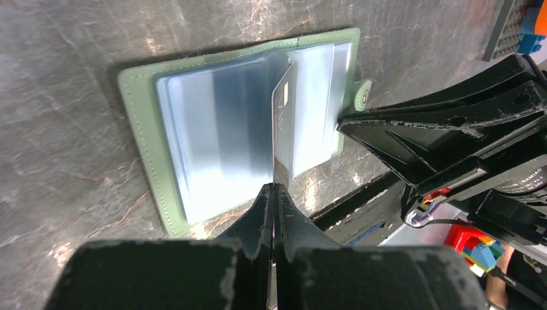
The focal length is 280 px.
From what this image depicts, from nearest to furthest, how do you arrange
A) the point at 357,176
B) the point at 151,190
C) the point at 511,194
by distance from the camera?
1. the point at 151,190
2. the point at 511,194
3. the point at 357,176

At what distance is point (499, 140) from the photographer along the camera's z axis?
171mm

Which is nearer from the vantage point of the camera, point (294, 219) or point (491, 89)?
point (294, 219)

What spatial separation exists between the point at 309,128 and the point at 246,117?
5.5cm

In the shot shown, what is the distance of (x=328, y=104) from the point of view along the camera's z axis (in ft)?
0.678

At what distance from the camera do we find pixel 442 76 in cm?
32.3

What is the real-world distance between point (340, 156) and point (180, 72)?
0.547 feet

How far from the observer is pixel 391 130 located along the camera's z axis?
204 millimetres

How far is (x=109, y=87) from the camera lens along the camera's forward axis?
0.119 meters

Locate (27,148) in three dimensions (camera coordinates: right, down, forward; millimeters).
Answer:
(-100, -3, 111)

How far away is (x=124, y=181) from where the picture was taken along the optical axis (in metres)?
0.141

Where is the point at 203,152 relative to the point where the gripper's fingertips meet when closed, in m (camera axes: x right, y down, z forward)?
(-0.039, -0.021, 0.006)

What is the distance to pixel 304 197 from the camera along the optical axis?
0.817ft

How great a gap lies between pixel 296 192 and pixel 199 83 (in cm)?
13.2

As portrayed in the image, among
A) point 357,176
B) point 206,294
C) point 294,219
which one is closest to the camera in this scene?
point 206,294

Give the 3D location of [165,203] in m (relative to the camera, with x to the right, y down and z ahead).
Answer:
(-0.064, 0.027, 0.159)

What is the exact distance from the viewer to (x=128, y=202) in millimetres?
147

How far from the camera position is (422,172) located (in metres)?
0.217

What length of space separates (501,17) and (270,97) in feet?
1.198

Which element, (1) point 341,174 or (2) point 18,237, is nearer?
(2) point 18,237

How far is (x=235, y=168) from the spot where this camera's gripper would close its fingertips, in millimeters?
37

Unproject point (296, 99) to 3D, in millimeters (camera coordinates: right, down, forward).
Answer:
(12, -37, 182)

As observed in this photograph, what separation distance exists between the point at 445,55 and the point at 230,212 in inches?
11.19

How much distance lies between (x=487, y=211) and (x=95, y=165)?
448 millimetres

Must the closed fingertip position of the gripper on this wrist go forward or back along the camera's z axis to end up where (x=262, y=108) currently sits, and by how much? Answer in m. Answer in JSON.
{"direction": "forward", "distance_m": 0.023}

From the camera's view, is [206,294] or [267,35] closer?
[206,294]

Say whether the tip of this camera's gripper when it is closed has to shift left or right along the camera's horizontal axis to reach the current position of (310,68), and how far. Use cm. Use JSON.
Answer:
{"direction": "right", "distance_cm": 2.3}
